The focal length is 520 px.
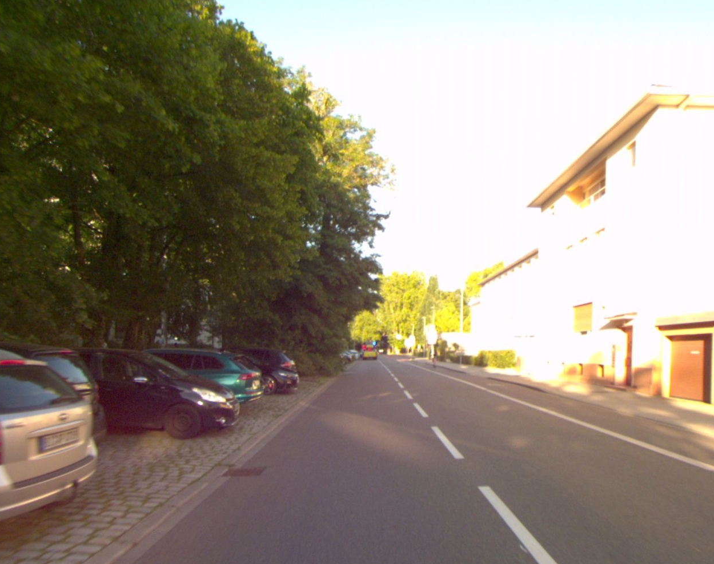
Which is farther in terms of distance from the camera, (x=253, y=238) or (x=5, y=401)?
(x=253, y=238)

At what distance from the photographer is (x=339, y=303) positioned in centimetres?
2839

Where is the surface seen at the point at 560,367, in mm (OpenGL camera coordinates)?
(10787, -4528, -26445)

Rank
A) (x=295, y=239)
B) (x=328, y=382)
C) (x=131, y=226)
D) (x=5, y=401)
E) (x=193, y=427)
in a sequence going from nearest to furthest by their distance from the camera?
1. (x=5, y=401)
2. (x=193, y=427)
3. (x=131, y=226)
4. (x=295, y=239)
5. (x=328, y=382)

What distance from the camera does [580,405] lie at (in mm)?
16809

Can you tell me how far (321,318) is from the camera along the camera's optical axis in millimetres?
28460

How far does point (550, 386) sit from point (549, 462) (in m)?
17.9

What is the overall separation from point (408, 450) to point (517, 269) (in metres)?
66.2

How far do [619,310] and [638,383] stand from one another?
327 centimetres

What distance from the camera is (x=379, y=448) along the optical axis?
338 inches

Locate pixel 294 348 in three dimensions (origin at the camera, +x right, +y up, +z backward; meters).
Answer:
(-2.99, -3.31, -25.32)

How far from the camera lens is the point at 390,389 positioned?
795 inches

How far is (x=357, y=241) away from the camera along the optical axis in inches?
1123

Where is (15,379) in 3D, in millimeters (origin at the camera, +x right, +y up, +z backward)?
(-2907, -854, -4556)

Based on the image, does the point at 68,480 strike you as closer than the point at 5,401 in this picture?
Yes

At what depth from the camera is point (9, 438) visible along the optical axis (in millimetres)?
3861

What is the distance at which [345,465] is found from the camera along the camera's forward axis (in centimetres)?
741

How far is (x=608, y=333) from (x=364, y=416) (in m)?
13.4

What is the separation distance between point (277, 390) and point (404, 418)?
582 centimetres

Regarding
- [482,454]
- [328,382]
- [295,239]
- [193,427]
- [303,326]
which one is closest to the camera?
[482,454]

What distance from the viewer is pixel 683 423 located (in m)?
12.5

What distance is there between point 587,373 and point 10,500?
76.6 ft

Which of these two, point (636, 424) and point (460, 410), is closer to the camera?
point (636, 424)
